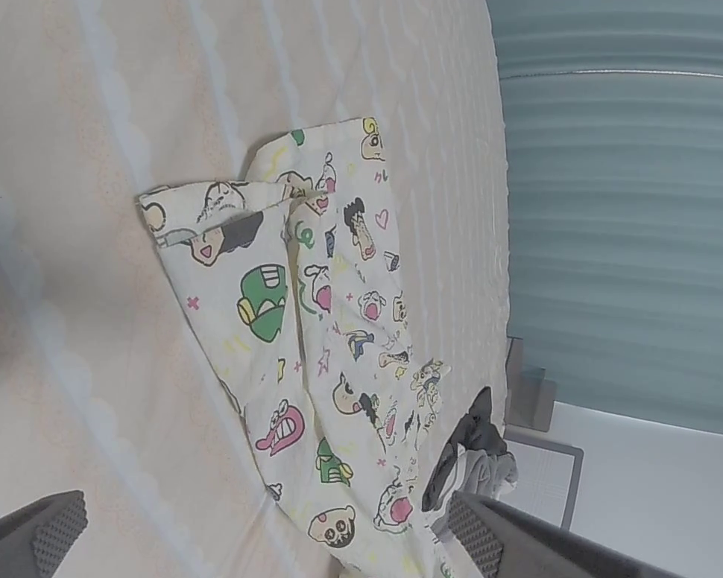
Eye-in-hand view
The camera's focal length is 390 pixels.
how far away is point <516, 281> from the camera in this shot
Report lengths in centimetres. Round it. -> 184 cm
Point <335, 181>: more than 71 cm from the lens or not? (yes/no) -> no
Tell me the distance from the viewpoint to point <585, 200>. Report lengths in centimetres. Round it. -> 148 cm
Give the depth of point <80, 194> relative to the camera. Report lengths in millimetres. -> 146 mm
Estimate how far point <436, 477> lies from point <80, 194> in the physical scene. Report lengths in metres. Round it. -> 0.85 m
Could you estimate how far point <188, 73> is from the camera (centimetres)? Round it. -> 20 cm
